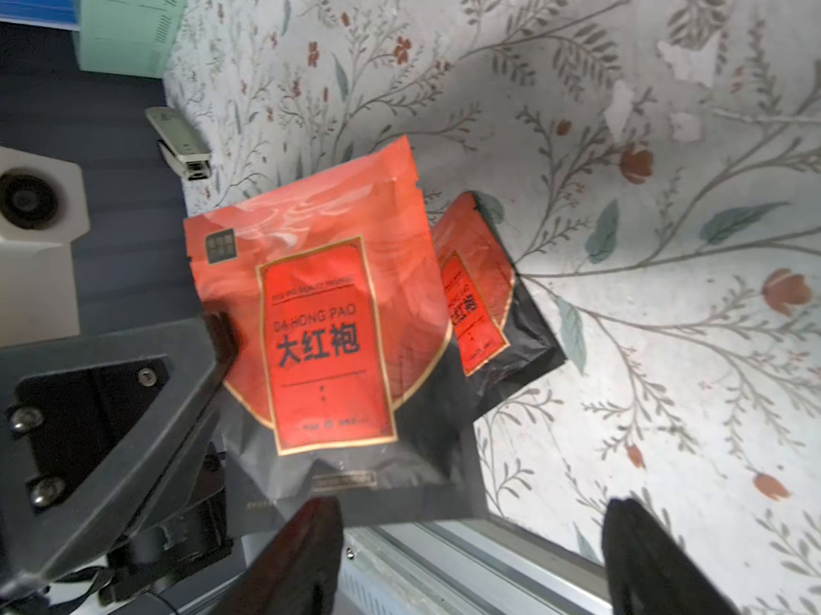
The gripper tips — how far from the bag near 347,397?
~4.5 centimeters
